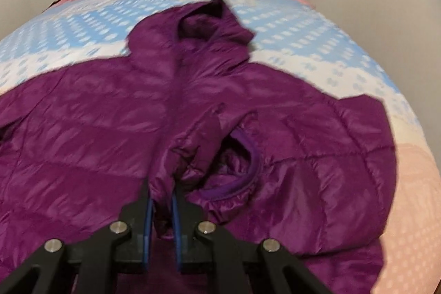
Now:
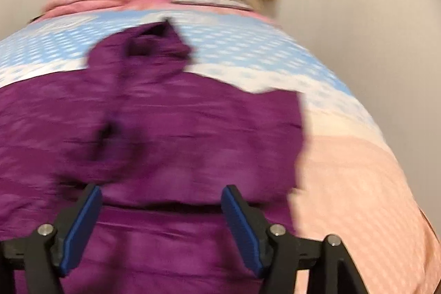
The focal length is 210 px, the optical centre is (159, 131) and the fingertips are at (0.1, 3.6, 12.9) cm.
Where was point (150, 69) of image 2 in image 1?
[210, 56]
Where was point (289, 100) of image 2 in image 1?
[377, 111]
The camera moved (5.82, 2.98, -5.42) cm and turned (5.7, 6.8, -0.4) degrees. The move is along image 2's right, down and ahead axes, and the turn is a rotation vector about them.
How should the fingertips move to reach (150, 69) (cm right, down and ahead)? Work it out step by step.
In image 1: (210, 56)
Lens distortion: too large to triangulate
Estimated depth ≈ 35.6 cm
Right of the camera ≈ -1.5 cm
Down from the camera ≈ -10.8 cm
From the fingertips = (right, down, depth) − fingertips = (-1.5, -10.8, 35.6) − (0.1, 3.6, 12.9) = (-1.6, -14.4, 22.7) cm
Between the fingers? no
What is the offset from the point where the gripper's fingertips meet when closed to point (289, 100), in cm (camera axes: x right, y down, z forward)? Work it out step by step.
In image 1: (377, 111)
Lens distortion: too large to triangulate
Estimated depth ≈ 25.9 cm
Right of the camera ≈ 18.9 cm
Down from the camera ≈ -4.4 cm
From the fingertips = (right, down, depth) − fingertips = (18.9, -4.4, 25.9) − (0.1, 3.6, 12.9) = (18.8, -8.0, 13.0) cm
Between the fingers? no
